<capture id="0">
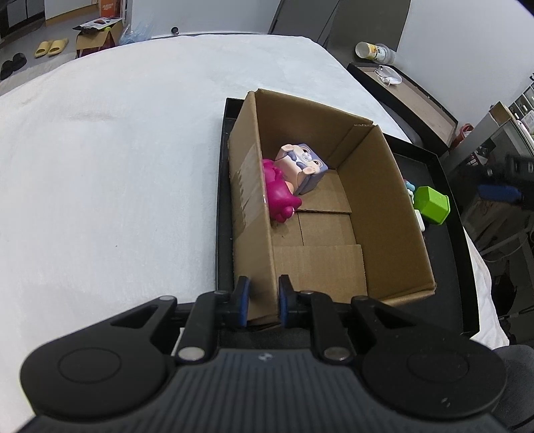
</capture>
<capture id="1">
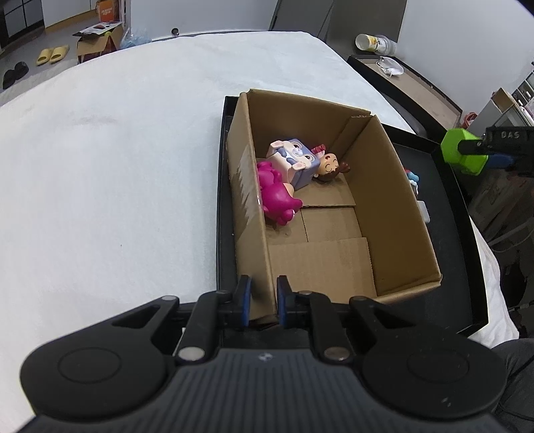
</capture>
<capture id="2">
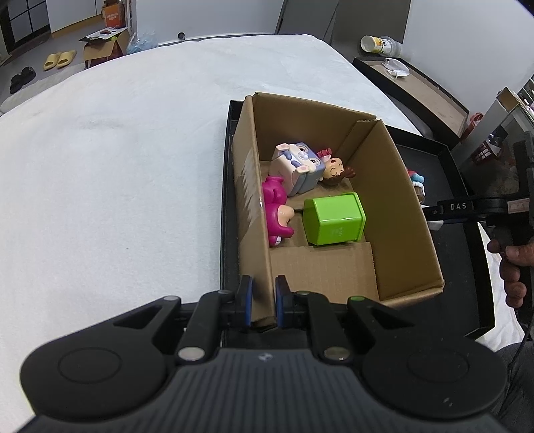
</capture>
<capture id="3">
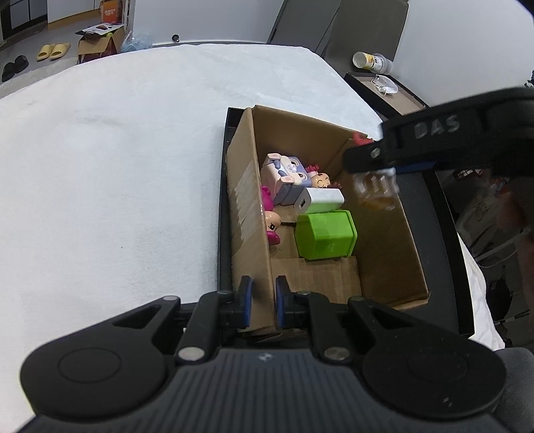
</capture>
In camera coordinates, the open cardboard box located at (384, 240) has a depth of 24 centimetres.
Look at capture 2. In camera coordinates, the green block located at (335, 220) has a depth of 23 centimetres.
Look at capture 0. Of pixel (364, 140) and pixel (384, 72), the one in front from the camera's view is pixel (364, 140).
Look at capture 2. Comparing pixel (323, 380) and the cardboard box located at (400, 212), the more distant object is the cardboard box located at (400, 212).
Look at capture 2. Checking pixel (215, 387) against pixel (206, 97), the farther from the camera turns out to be pixel (206, 97).
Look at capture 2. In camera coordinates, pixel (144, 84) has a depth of 34 centimetres.
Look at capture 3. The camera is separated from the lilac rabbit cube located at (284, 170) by 26 centimetres.
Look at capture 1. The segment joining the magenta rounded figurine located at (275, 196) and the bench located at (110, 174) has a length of 20 centimetres.
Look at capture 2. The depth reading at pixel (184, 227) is 25 centimetres.
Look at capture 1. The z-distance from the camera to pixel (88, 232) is 22 centimetres.
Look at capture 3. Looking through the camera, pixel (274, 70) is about 47 centimetres away.
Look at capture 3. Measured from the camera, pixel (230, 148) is 25 centimetres away.
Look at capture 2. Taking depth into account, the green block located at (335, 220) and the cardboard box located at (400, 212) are 7 centimetres apart.
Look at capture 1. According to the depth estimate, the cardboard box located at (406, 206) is 21 centimetres from the camera.
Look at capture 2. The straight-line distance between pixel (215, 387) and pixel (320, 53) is 66 centimetres.
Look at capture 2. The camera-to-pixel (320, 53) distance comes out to 50 centimetres.
